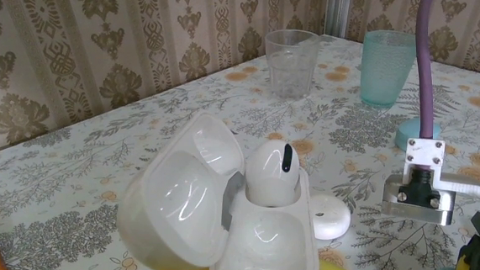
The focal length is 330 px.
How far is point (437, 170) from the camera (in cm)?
18.8
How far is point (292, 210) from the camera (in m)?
0.076
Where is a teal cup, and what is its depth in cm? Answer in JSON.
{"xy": [387, 50], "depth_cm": 44.1}
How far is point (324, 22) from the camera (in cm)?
82.9
